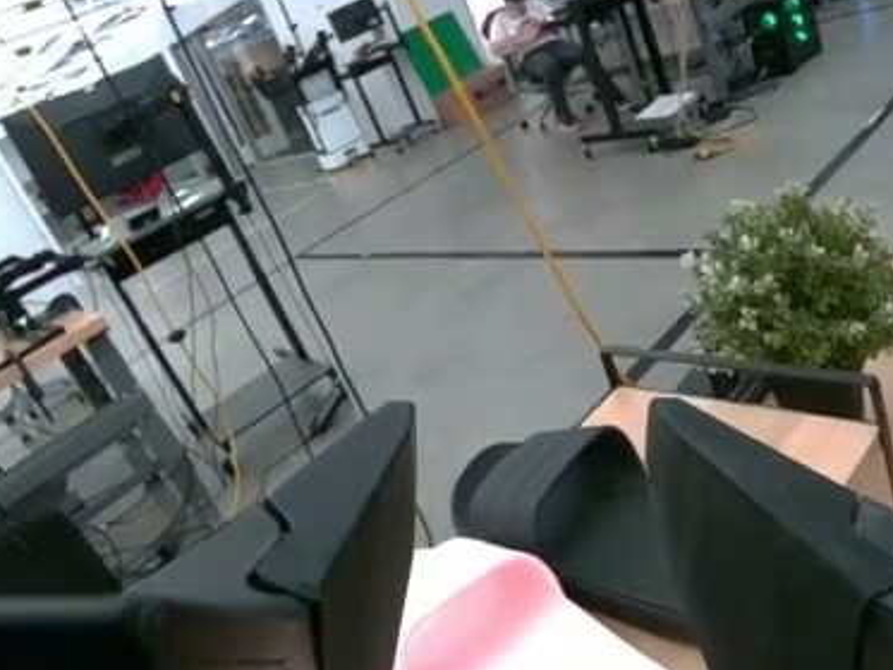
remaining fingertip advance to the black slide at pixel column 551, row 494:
0.274 metres
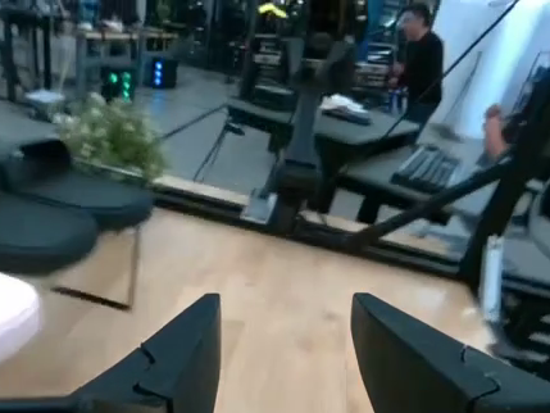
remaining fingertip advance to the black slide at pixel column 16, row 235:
0.213 metres
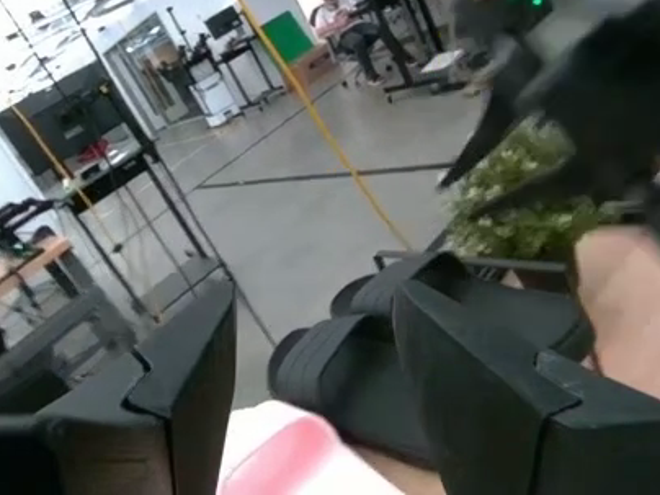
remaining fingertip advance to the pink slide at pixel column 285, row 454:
0.198 metres
